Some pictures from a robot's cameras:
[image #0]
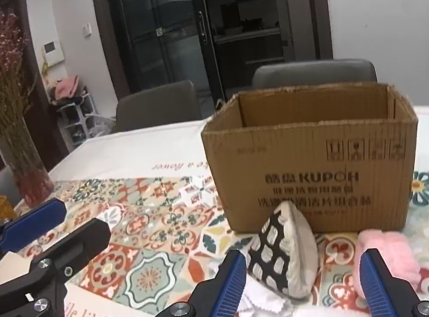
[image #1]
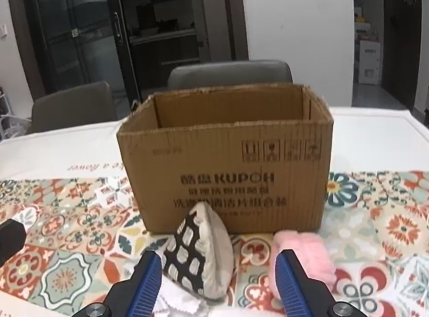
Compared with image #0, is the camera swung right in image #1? yes
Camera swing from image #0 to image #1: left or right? right
